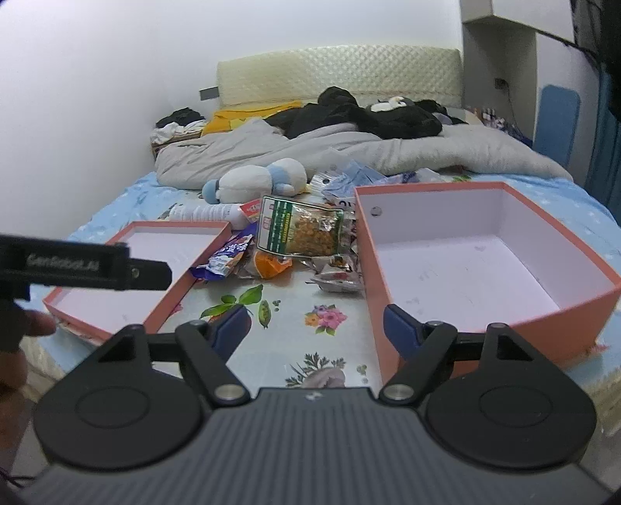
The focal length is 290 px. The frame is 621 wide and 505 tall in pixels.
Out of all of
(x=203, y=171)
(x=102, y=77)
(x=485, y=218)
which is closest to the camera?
(x=485, y=218)

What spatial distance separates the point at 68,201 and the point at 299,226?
143.7 centimetres

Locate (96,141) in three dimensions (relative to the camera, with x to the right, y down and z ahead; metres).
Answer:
(-1.298, -0.593, 1.277)

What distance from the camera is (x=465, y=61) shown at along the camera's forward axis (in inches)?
63.98

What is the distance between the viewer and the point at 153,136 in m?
1.80

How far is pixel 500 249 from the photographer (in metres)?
0.48

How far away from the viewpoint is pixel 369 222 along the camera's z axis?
0.52 metres

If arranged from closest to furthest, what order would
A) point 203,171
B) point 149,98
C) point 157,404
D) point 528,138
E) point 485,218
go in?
point 157,404
point 485,218
point 203,171
point 528,138
point 149,98

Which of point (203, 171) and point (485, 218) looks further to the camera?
point (203, 171)

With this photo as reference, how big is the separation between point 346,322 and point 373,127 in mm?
811

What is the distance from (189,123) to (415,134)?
1.74m

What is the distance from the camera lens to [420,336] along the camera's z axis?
0.310 feet

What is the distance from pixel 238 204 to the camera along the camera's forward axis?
0.63m

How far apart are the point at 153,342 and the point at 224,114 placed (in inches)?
84.20

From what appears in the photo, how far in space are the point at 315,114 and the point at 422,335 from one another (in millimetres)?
1139

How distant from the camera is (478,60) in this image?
5.235 ft

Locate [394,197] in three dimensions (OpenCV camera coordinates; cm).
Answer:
(14.2, -7.9, 49.6)

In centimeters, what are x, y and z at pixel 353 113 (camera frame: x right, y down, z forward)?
(14.5, -48.7, 101.4)

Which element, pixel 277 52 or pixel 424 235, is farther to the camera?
pixel 277 52

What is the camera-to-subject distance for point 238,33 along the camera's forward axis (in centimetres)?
173.4

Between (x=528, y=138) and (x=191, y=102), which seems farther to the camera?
(x=191, y=102)

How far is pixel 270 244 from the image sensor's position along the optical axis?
1.589 feet

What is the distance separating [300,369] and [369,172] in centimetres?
53.8
